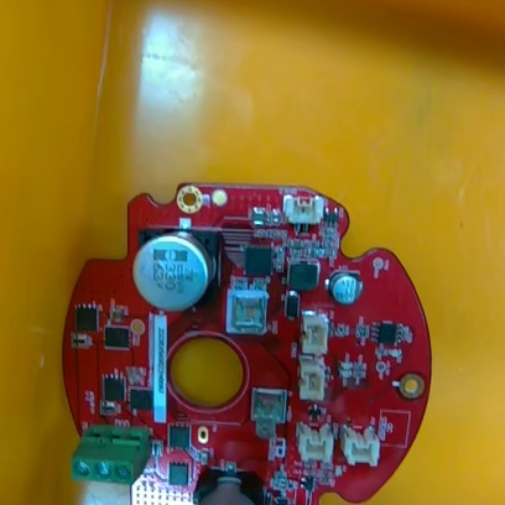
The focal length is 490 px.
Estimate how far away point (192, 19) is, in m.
0.111
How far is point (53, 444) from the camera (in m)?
0.124
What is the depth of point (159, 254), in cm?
9.9
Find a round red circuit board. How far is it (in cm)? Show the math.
Location: (249, 365)
Opposite edges: (98, 260), (394, 470)
Apparent size = sqrt((394 - 98)**2 + (470 - 260)**2) = 363 px
Actual size ~ 9.0 cm
Depth = focal length * actual size / apparent size = 490 * 9.0 / 363 = 12.1 cm
